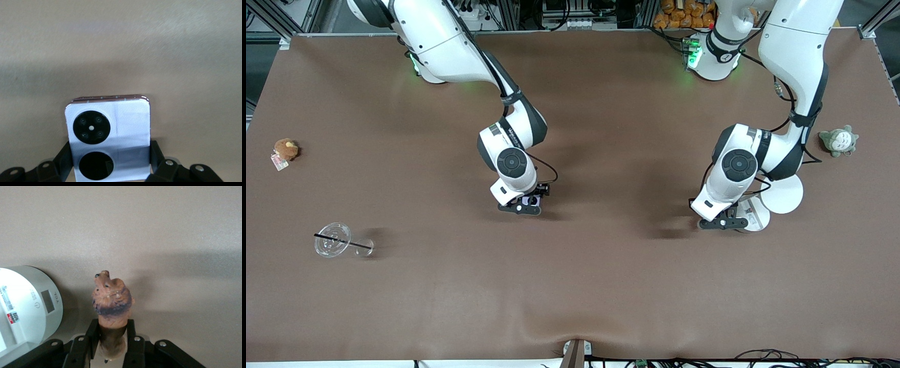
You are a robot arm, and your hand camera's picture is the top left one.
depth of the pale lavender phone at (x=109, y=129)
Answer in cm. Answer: 12.2 centimetres
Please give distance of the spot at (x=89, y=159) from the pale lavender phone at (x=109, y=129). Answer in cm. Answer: 3.4 centimetres
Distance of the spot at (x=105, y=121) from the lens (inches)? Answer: 4.7 inches
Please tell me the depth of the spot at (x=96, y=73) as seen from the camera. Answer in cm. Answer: 12.7 centimetres
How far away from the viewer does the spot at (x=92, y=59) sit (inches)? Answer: 4.9 inches
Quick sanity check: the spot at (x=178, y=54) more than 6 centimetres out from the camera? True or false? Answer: true
